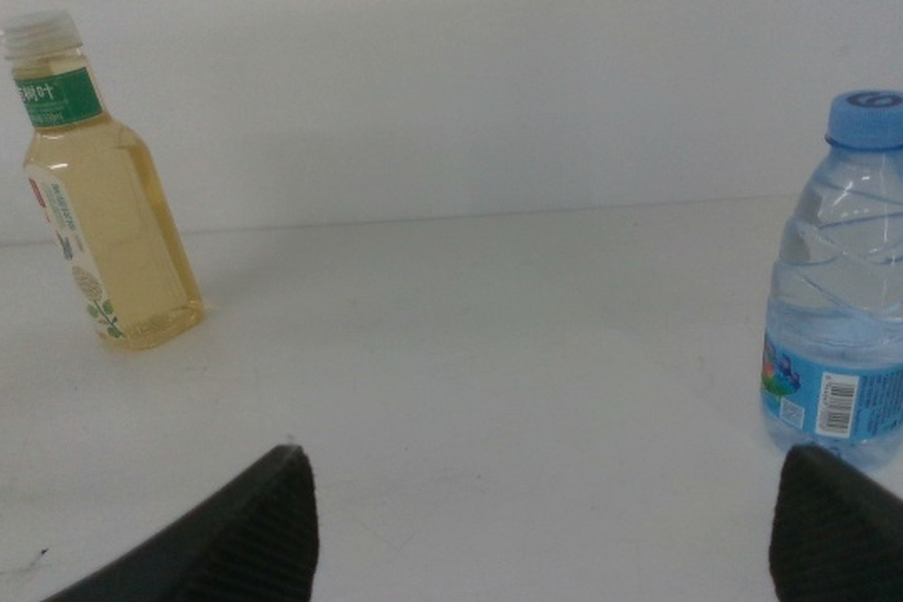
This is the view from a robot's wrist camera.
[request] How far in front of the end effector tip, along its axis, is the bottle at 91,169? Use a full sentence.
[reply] Projected onto the approach axis, the distance from the fingertips to the bottle at 91,169 comes to 0.338 metres.
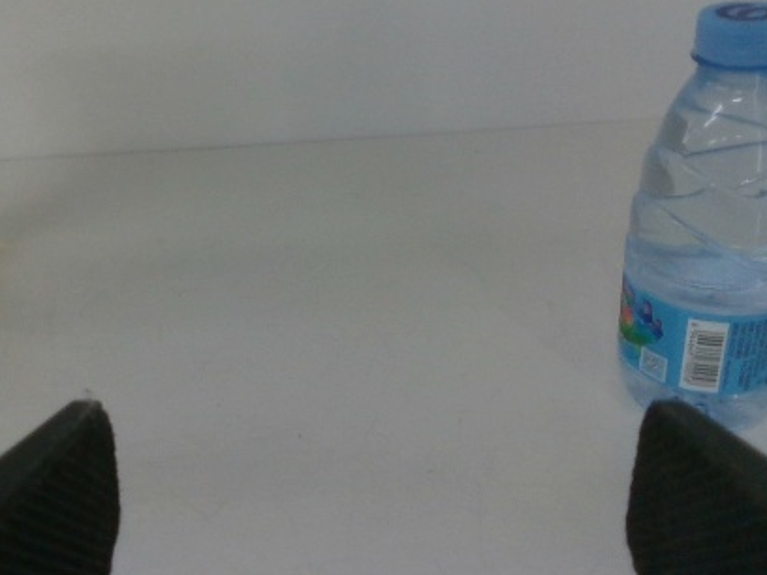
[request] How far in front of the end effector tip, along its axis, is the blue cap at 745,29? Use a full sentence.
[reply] Projected onto the approach axis, the distance from the fingertips to the blue cap at 745,29 comes to 0.179 metres.
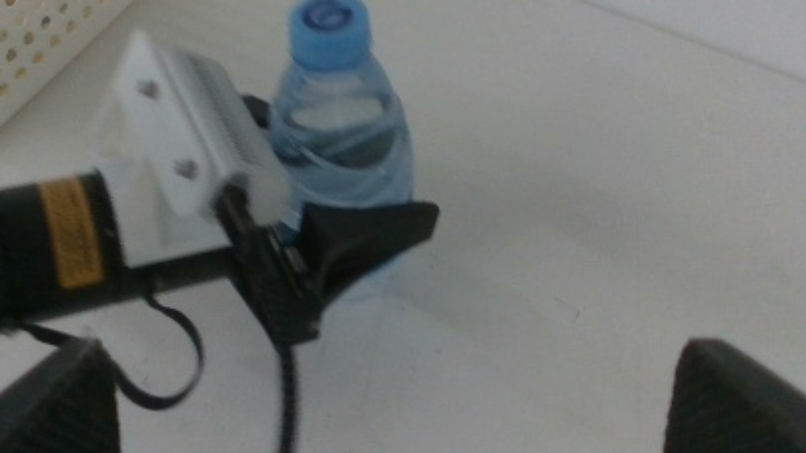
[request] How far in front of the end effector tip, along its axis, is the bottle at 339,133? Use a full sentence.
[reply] Projected onto the approach axis, the distance from the fingertips to the bottle at 339,133 comes to 0.252 metres.
